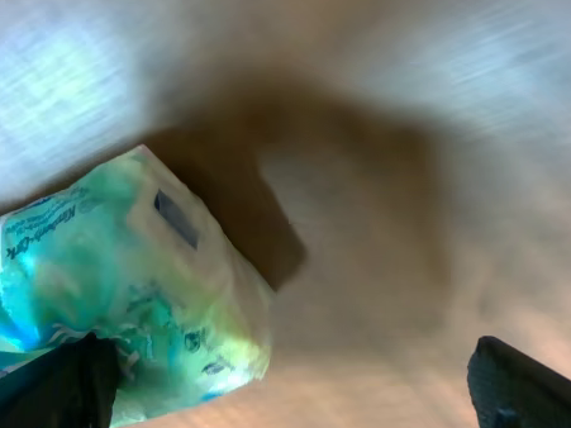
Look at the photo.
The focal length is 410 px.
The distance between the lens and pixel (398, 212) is 0.088 m.
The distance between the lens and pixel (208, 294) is 0.080 m.
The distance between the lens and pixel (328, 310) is 0.103 m.
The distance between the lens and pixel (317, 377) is 0.116 m.
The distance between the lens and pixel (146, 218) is 0.075 m.
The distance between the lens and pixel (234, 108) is 0.077 m.
